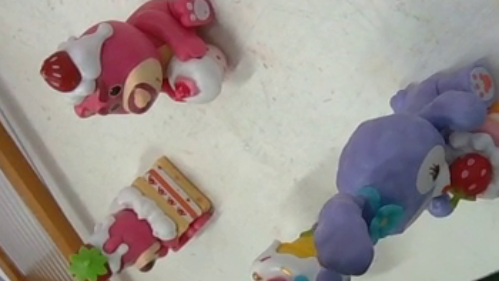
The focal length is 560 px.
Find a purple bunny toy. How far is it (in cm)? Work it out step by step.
Position in the image: (394, 169)
Endpoints: (340, 158), (418, 216)
Size in the image = √((418 - 340)² + (216 - 158)²) = 97 px
Physical size ≈ 2.5 cm
Depth = focal length × physical size / size in the image = 560 × 2.5 / 97 = 14.4 cm
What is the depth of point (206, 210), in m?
0.30
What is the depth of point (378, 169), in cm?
13.5
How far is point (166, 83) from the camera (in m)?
0.22
